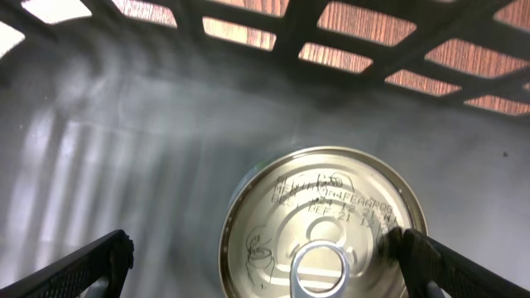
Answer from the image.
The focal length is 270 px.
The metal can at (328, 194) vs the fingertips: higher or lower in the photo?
higher
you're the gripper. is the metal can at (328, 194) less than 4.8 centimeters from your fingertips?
yes
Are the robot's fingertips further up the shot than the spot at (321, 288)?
yes
